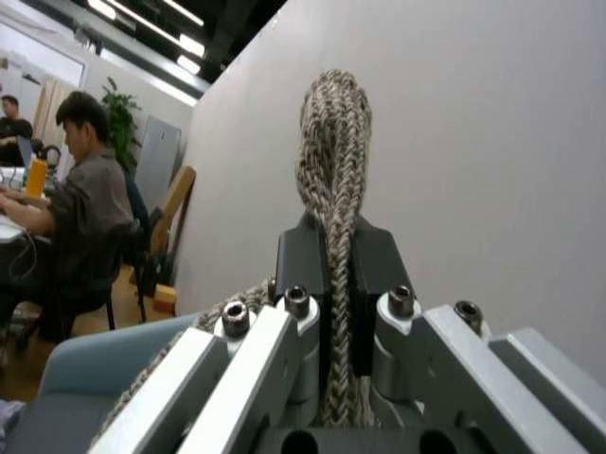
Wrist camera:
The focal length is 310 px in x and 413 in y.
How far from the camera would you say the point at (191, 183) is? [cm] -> 337.1 centimetres
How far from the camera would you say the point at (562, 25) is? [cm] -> 53.7 centimetres
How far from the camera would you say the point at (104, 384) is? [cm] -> 107.2 centimetres
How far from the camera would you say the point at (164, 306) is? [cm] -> 292.8 centimetres
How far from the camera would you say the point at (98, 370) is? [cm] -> 107.1 centimetres
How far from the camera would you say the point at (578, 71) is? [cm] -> 50.2 centimetres
